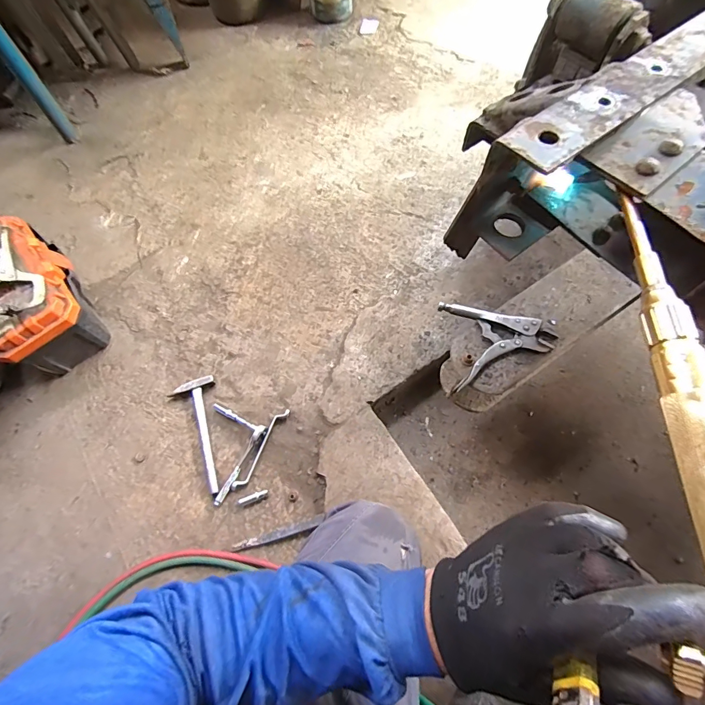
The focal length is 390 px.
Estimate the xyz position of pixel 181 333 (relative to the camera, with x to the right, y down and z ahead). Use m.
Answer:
(-0.470, -0.052, 1.078)

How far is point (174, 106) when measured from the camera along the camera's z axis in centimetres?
146.6

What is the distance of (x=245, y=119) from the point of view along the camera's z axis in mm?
1405

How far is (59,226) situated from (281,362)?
34.65 inches

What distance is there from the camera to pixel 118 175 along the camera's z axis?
4.373 ft

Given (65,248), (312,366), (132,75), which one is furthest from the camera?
(132,75)

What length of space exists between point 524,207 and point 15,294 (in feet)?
3.49

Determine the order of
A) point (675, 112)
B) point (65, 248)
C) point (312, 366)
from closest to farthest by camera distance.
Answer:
point (675, 112)
point (312, 366)
point (65, 248)

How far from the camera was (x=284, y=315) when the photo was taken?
1.07 m

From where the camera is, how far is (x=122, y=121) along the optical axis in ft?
4.71

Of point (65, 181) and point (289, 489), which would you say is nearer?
point (289, 489)

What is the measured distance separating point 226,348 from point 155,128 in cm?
96.7

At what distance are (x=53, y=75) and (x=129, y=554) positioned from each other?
1.80m

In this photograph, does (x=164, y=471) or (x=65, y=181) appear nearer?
(x=164, y=471)

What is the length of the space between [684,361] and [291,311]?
0.93 m

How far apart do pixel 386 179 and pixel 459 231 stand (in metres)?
0.99

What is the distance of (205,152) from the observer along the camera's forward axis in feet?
4.45

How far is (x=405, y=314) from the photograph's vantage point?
1035 millimetres

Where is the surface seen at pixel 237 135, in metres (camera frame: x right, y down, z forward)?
(-0.401, -0.757, 1.369)

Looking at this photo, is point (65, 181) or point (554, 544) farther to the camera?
point (65, 181)

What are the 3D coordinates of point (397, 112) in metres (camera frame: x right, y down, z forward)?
(0.157, -0.840, 1.375)

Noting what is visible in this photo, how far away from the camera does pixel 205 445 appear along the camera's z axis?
3.086ft

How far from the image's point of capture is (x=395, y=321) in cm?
103.0
